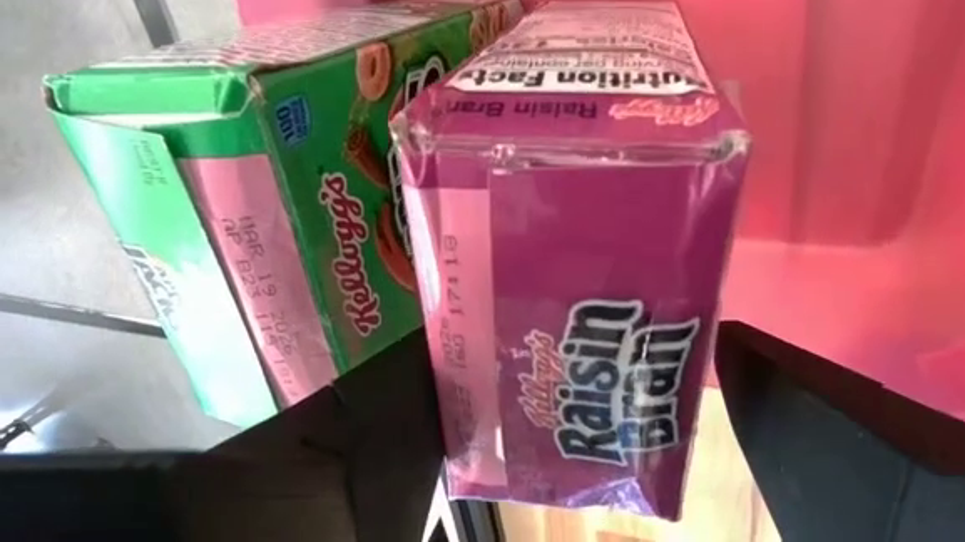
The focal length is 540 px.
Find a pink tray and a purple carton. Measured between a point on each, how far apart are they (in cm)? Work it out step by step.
Pink tray: at (870, 139), depth ≈ 16.4 cm
Purple carton: at (569, 290), depth ≈ 7.1 cm
Offset in the image plane ≈ 10.5 cm
Depth offset = 16.4 − 7.1 = 9.3 cm
Straight-line distance = √(offset in the image plane² + depth offset²) = √(10.5² + 9.3²) = 14.0 cm
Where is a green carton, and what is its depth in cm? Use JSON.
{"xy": [251, 226], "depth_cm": 8.1}
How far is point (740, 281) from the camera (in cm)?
19.9
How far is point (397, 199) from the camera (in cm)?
10.4
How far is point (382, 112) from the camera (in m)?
0.098
